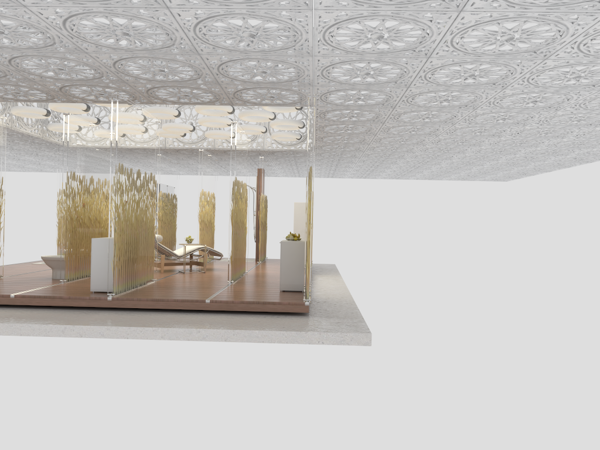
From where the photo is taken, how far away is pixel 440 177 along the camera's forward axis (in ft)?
61.6

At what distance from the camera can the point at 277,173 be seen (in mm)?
18844

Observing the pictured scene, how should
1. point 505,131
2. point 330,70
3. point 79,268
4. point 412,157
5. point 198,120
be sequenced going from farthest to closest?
point 412,157 > point 198,120 > point 505,131 > point 79,268 > point 330,70

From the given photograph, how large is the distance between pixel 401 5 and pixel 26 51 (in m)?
4.05

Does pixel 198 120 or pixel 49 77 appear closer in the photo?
pixel 49 77

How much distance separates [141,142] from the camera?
7.52m

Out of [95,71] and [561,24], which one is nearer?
[561,24]

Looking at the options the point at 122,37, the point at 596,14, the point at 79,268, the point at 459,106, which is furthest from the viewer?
the point at 79,268

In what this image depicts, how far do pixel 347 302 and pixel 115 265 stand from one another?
3.31 metres

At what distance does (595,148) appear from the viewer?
11443mm

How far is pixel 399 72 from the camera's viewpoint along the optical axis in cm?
615

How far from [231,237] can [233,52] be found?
11.6 feet

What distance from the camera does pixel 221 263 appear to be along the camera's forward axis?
40.3ft

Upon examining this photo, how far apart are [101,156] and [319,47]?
5361 mm

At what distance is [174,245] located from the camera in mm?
14075

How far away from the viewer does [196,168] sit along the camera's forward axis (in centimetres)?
1763

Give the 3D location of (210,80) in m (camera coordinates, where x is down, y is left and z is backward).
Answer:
(-1.85, 1.14, -6.65)

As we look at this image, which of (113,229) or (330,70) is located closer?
(330,70)

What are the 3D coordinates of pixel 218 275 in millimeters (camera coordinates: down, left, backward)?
(931, 1519, -9657)

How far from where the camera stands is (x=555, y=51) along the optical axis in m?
5.29

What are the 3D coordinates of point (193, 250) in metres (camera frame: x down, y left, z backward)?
(0.50, 2.11, -10.24)

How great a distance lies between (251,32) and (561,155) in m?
10.3

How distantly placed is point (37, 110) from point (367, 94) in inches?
260
